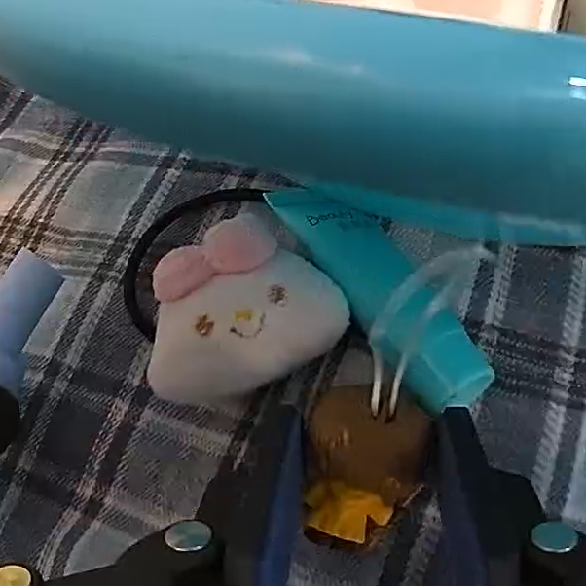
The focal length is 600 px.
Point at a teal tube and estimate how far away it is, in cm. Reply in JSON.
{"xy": [344, 240], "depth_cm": 14.1}
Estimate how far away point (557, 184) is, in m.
0.05
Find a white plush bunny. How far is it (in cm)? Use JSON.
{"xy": [246, 311], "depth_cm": 12.5}
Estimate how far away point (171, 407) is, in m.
0.14
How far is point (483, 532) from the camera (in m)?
0.08
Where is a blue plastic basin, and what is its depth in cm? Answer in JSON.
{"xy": [473, 130], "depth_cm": 5.0}
